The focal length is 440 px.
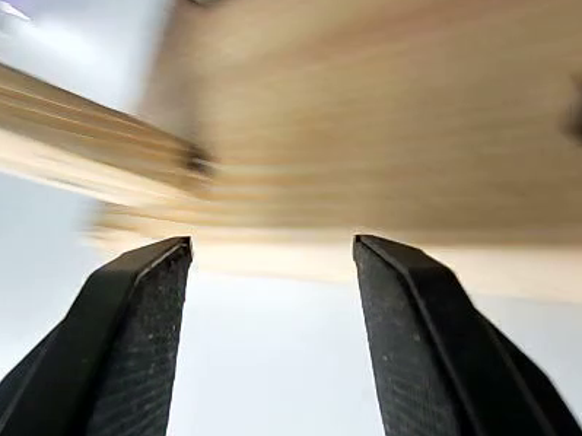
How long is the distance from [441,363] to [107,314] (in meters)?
0.048

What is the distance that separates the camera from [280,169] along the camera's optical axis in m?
0.141

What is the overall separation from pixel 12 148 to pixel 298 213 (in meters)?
0.082

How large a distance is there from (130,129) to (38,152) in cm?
2.9

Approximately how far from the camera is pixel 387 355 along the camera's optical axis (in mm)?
80

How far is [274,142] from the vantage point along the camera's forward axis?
5.77 inches

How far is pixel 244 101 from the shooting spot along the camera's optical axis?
16.4cm

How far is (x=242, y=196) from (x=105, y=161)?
0.145 feet

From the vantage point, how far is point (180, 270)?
92 millimetres

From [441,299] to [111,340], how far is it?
0.049 metres

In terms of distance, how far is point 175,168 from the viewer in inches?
5.95

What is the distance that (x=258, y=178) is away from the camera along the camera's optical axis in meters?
0.144

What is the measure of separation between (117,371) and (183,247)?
3.7cm

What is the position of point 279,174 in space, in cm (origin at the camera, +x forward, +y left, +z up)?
(14.0, 0.4, 1.4)

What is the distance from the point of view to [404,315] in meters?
0.070

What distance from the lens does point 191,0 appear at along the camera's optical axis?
0.677 feet

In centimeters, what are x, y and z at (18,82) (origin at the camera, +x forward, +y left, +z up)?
(11.4, 7.3, 3.6)

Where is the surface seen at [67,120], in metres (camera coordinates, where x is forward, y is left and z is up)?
(0.122, 0.064, 0.028)
